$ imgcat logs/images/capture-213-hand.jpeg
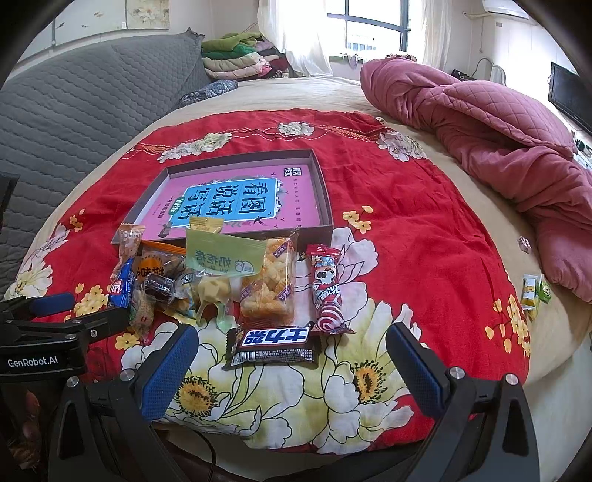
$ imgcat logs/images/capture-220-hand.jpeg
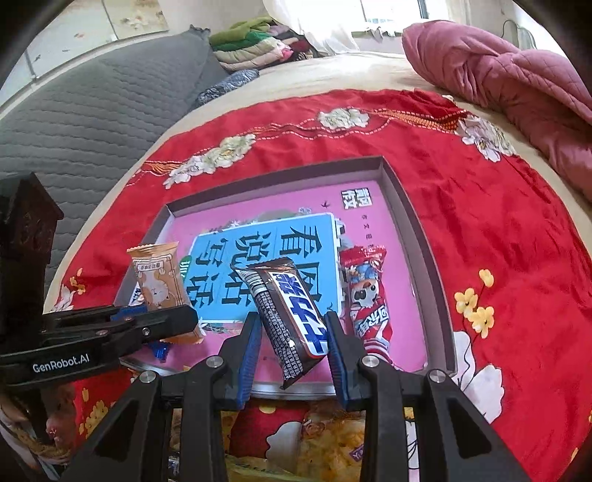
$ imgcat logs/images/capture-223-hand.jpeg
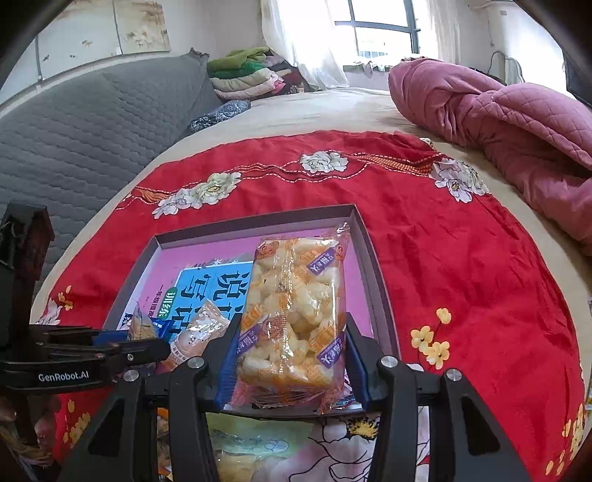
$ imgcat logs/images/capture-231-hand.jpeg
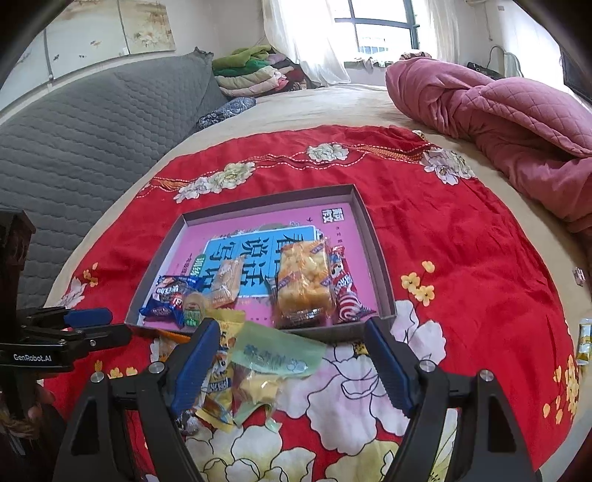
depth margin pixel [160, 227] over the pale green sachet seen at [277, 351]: 8 inches
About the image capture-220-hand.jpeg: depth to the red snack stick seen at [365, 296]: 6 inches
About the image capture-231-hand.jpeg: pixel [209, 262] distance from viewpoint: 12 inches
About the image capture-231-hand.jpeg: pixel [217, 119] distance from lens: 41 inches
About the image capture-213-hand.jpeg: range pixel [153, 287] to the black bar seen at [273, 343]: 5 inches
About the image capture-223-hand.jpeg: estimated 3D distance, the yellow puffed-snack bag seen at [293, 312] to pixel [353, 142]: 18 inches
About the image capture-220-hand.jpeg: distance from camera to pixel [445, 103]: 11 inches
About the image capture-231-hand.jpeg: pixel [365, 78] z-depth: 77 inches
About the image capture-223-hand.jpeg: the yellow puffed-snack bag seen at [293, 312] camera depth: 4 inches
